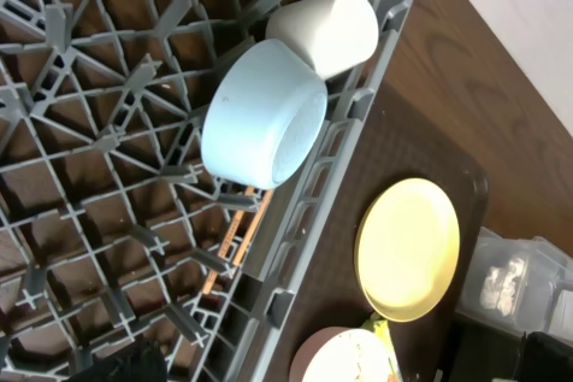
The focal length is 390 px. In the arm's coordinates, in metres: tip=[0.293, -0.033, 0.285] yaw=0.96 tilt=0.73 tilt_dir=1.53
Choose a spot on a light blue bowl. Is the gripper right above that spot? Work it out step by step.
Light blue bowl: at (264, 121)
Spot straight below the gripper: (130, 235)
Gap right in the image ~ 0.067 m
Gap up in the image ~ 0.084 m
Image right, in the arm's axes = (cos(yaw), sin(yaw)) = (cos(0.96), sin(0.96)) = (0.574, 0.819)
Image up, in the arm's axes = (-sin(yaw), cos(yaw)) = (-0.819, 0.574)
Move = gap right * image right + gap up * image up = 0.067 * (0.574, 0.819) + 0.084 * (-0.819, 0.574) = (-0.030, 0.103) m
New position = tip + move = (0.293, -0.033) + (-0.030, 0.103) = (0.263, 0.070) m
Distance to move = sqrt((-0.030)**2 + 0.103**2) = 0.107 m
Lined up (within 0.02 m)? 0.107 >= 0.02, so no
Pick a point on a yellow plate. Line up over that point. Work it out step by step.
Yellow plate: at (408, 239)
Spot straight below the gripper: (130, 235)
Gap right in the image ~ 0.331 m
Gap up in the image ~ -0.030 m
Image right, in the arm's axes = (cos(yaw), sin(yaw)) = (cos(0.96), sin(0.96)) = (0.574, 0.819)
Image up, in the arm's axes = (-sin(yaw), cos(yaw)) = (-0.819, 0.574)
Move = gap right * image right + gap up * image up = 0.331 * (0.574, 0.819) + (-0.030) * (-0.819, 0.574) = (0.215, 0.254) m
New position = tip + move = (0.293, -0.033) + (0.215, 0.254) = (0.508, 0.221) m
Distance to move = sqrt(0.215**2 + 0.254**2) = 0.333 m
Lined up already (within 0.02 m)? 0.333 >= 0.02, so no
